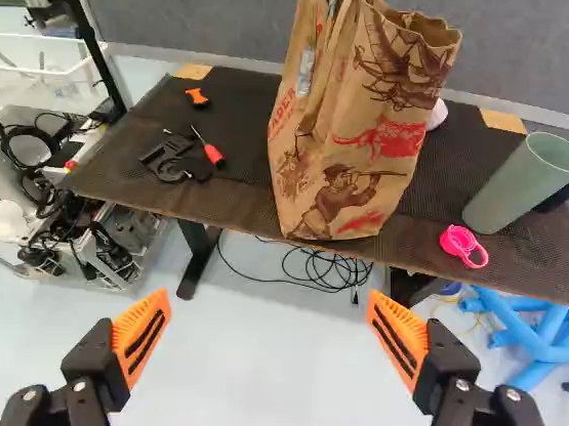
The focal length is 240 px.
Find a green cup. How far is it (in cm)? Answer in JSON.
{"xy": [503, 200], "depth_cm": 39.9}
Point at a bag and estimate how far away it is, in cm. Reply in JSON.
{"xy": [342, 169], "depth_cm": 30.6}
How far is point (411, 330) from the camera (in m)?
0.134
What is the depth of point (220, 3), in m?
0.732
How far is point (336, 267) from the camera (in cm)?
114.9
